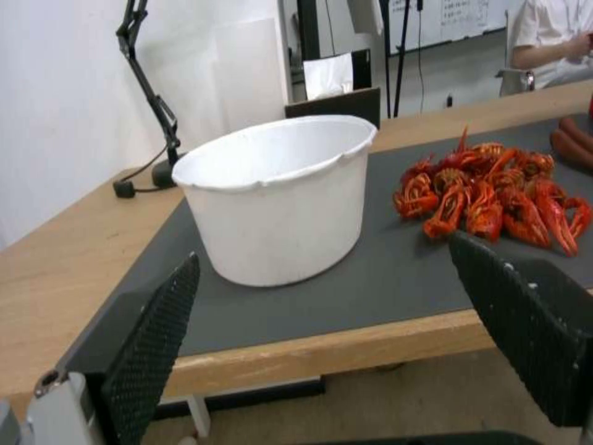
From where the picture was taken, pixel (405, 326) is about 243 mm away.
From where the picture was taken, pixel (46, 52) is about 770 mm away.
From where the picture was taken, pixel (496, 202) is about 325 mm away.
From where the picture was taken, pixel (416, 97) is about 2788 mm away.
From where the picture was taken, pixel (382, 337) is about 244 mm away.
From where the picture was taken, pixel (320, 406) is about 1065 mm away.
Pixel (414, 70) is at a depth of 2687 mm.
